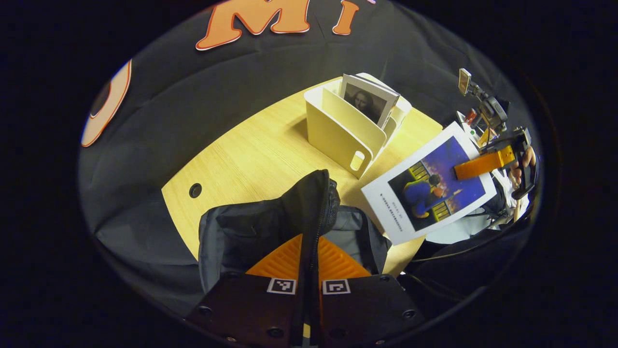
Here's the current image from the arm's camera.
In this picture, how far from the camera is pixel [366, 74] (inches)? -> 17.1
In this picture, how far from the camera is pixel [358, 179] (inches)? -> 17.2
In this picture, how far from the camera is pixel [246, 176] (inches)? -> 17.4
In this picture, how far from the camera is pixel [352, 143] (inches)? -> 13.5
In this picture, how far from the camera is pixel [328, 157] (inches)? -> 18.7
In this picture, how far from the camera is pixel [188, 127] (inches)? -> 14.1
